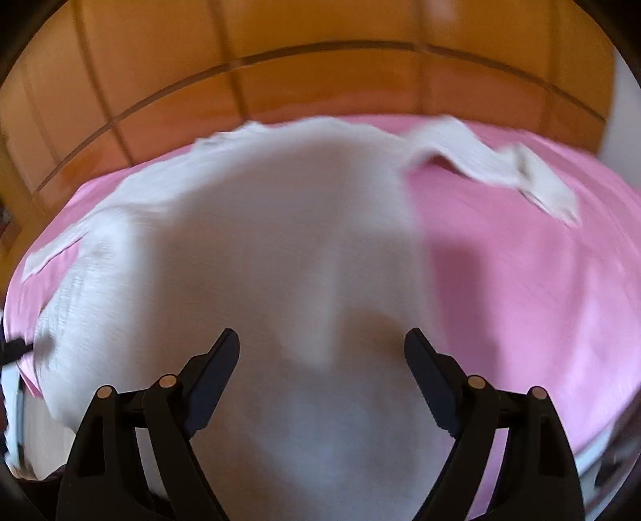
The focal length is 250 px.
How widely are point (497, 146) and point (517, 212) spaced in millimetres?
202

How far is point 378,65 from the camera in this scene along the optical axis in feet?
1.010

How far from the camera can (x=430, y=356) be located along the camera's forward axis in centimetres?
8.9

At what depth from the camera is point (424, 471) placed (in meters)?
0.087

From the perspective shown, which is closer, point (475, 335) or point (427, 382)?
point (427, 382)

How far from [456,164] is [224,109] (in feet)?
1.397

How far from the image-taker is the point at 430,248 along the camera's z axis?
0.553ft

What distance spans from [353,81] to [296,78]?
102 mm

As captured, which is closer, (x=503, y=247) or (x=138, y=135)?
(x=503, y=247)

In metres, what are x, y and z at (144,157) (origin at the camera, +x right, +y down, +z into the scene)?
(-0.432, -0.279, 0.445)

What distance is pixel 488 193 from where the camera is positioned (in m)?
0.203

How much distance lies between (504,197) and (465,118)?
0.300 metres

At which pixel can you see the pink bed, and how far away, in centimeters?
(521, 281), 14.1 centimeters

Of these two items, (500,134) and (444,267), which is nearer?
(444,267)

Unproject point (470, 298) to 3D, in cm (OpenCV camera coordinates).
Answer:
(10.0, 1.9, 14.2)

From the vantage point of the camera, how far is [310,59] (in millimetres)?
306

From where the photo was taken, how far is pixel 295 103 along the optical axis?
15.14 inches

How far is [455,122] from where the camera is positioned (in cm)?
26.3

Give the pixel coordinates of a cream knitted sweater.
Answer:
(261, 249)
